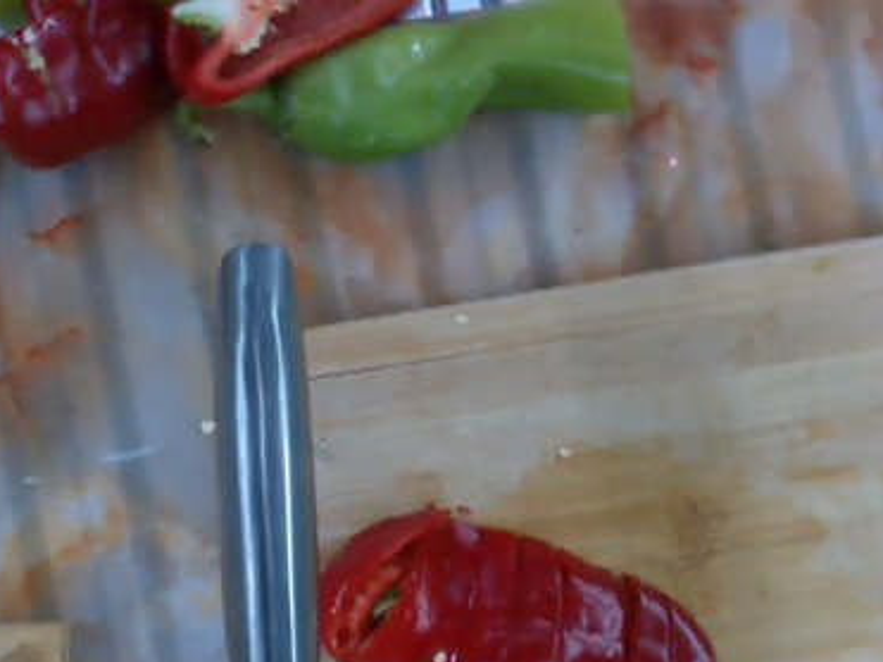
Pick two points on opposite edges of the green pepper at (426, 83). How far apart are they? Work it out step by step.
True size ≈ 12.6 cm
Edges: (260, 116), (624, 45)
Apparent size = √((624 − 260)² + (116 − 45)²) = 371 px
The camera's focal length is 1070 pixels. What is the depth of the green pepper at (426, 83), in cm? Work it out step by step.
Depth = focal length × true size ÷ apparent size = 1070 × 12.6 ÷ 371 = 36.3 cm
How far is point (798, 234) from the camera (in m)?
0.39
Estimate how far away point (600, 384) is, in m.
0.37
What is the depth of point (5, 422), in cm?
39.0
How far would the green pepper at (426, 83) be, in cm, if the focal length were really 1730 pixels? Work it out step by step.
Depth = focal length × true size ÷ apparent size = 1730 × 12.6 ÷ 371 = 58.8 cm
